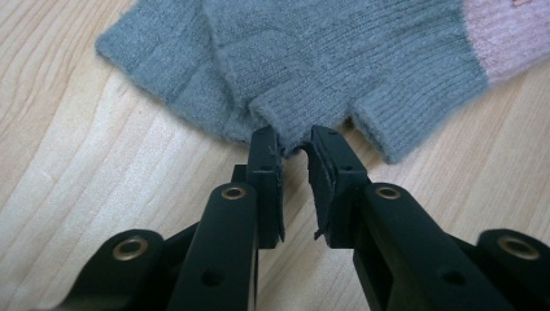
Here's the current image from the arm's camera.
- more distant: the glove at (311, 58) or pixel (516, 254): glove at (311, 58)
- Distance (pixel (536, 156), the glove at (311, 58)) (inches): 4
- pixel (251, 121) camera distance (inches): 4
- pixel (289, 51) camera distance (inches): 4
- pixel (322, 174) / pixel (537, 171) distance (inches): 4
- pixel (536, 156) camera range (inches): 5
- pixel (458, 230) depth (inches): 5
